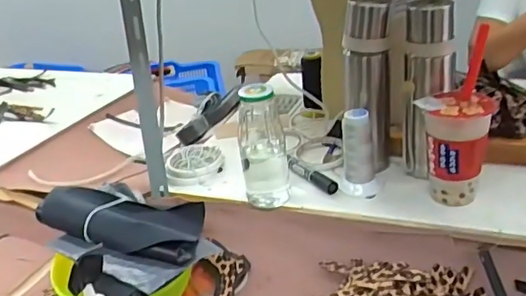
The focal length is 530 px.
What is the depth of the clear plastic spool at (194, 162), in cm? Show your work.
Edge pixels: (165, 165), (224, 165)
Actual span across the line of sight: about 9.6 cm
Apparent span = 224 - 165 = 59 px
Distance = focal length * actual span / apparent span = 530 * 9.6 / 59 = 86.2 cm
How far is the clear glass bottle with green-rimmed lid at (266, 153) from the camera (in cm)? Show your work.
Edge pixels: (254, 83), (270, 208)
Actual span across the line of sight: about 17.3 cm
Apparent span = sqrt((270 - 254)^2 + (208 - 83)^2) = 126 px
Distance = focal length * actual span / apparent span = 530 * 17.3 / 126 = 72.8 cm
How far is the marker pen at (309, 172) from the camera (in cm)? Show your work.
Edge pixels: (287, 160), (337, 190)
Actual span across the line of sight: about 8.7 cm
Apparent span = sqrt((337 - 287)^2 + (190 - 160)^2) = 58 px
Distance = focal length * actual span / apparent span = 530 * 8.7 / 58 = 79.5 cm
